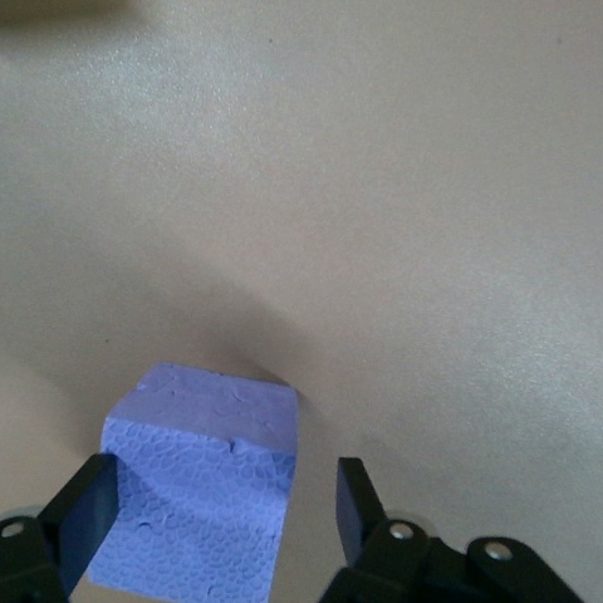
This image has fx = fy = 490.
Q: you're the gripper. is the block seen at (201, 440) less than 1 cm from your fingertips? Return JSON.
A: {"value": false}
